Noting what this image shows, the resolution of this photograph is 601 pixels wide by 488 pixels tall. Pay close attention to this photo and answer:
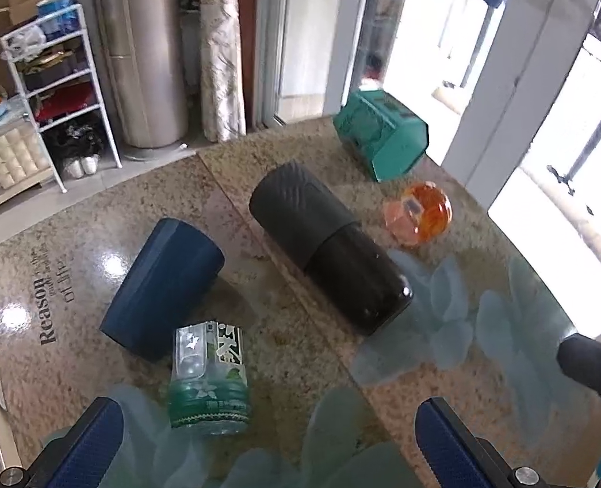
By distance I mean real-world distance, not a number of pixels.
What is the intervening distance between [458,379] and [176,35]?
5.221ft

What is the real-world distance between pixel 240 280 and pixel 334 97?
100.1 cm

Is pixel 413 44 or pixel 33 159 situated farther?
pixel 413 44

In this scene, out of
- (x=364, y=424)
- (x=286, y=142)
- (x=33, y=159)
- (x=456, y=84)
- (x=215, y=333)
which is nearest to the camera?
(x=215, y=333)

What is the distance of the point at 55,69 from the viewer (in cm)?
101.3

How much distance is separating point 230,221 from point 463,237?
0.980 feet

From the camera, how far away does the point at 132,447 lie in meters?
0.239

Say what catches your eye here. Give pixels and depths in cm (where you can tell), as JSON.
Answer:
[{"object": "tall black cup", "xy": [332, 252], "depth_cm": 30.8}, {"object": "dark blue cup", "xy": [163, 289], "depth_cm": 27.3}, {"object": "granite table", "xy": [398, 395], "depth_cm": 29.8}, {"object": "green-labelled clear container", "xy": [211, 381]}, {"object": "teal hexagonal box", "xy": [381, 134], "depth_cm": 41.3}, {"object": "orange faceted container", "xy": [418, 214], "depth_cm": 37.0}]

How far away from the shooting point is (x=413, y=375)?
313mm

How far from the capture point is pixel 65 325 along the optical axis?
0.975 ft

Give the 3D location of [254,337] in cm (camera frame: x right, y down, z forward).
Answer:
(-4.3, 8.6, 31.9)

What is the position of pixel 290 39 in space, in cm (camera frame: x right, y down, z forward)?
(-2.9, -98.9, 149.0)

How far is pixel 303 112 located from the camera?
1.836 metres

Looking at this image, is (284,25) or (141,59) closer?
(141,59)

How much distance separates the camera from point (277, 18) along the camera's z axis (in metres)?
1.337

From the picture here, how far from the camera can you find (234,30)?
1.268 meters

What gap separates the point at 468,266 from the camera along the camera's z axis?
0.406m

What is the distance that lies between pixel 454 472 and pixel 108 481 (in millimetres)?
284
